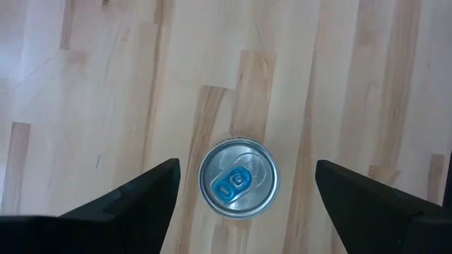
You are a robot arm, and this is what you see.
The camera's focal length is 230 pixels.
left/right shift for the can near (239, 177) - left by 0.3 centimetres
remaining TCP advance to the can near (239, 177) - 2.9 centimetres
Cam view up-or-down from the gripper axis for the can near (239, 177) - down
